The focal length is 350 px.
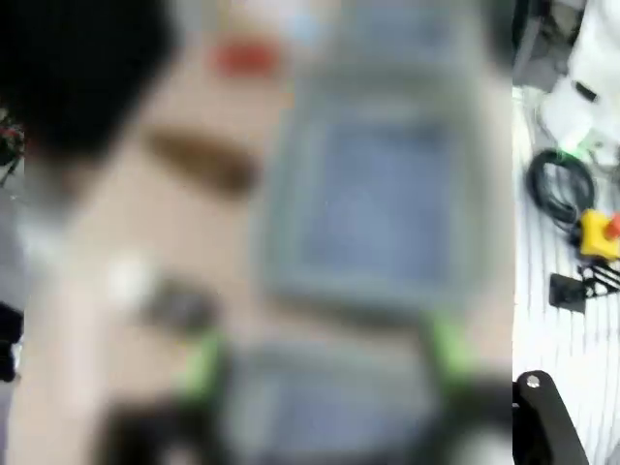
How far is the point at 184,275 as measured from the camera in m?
0.400

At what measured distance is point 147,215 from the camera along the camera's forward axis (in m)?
0.441

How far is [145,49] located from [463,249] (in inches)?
26.18

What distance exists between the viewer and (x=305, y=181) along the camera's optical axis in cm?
42.9

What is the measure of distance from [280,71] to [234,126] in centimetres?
13.6

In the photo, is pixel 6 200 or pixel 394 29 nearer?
pixel 394 29

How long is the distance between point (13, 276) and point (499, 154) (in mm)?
1983

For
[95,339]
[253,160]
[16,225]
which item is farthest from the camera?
[16,225]

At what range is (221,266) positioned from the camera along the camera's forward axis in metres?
0.401

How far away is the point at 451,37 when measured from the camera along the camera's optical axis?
0.550 meters

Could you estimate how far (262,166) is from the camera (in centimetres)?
46.0

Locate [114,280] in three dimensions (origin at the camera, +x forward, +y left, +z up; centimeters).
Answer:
(40.2, 25.1, -5.5)

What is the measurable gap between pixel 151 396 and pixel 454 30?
2.534 ft

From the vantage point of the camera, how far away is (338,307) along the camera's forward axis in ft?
1.209

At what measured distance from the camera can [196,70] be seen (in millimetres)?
572

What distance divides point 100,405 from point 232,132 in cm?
41.2

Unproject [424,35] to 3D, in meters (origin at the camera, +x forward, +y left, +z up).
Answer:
(0.561, -0.216, 0.380)

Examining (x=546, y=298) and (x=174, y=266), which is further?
(x=546, y=298)

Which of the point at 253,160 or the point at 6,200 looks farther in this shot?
the point at 6,200

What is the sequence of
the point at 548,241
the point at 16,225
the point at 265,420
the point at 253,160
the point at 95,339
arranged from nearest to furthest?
the point at 265,420, the point at 95,339, the point at 253,160, the point at 548,241, the point at 16,225

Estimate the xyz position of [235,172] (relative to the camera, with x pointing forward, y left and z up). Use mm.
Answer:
(455, 99, 86)

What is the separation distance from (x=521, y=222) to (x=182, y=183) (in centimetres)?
55.6

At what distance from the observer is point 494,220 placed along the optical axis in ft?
1.313
